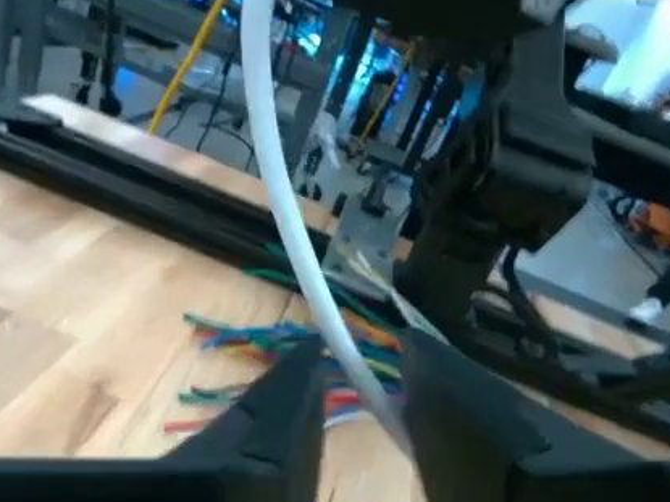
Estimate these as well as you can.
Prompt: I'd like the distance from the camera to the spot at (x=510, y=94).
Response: roughly 31.7 centimeters

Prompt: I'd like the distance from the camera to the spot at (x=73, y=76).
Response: roughly 266.6 centimeters

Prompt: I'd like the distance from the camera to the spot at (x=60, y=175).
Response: roughly 35.2 centimeters

